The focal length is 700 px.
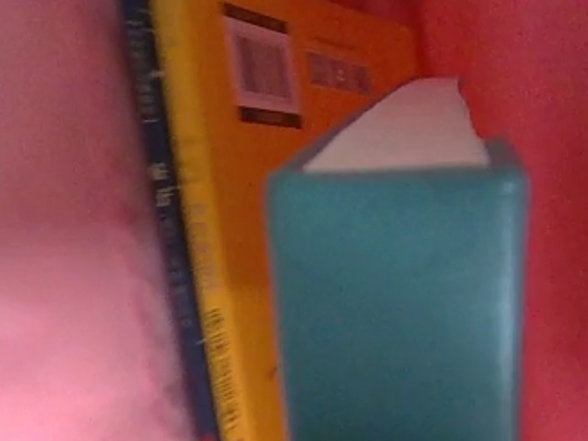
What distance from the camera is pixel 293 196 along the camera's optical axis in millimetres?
48

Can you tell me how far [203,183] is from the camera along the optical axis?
22.3 cm

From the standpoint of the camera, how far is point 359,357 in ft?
0.166

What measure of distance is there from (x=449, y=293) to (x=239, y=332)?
0.586 feet

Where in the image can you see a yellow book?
(226, 224)

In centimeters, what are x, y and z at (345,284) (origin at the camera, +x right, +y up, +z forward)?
(0.4, -0.5, 5.0)

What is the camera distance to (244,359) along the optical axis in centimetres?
22.1

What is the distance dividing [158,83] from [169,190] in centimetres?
3.3

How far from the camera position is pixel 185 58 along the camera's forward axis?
22.5 centimetres

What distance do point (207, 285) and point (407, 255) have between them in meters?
0.180

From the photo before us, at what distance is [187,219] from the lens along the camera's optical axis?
226 mm

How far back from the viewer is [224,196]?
226mm

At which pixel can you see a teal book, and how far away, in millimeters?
(400, 404), 51 millimeters

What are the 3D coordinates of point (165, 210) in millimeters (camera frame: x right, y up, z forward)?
(-39, 3, 229)

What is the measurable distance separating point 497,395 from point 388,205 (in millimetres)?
16

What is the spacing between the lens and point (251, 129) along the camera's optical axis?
241 mm
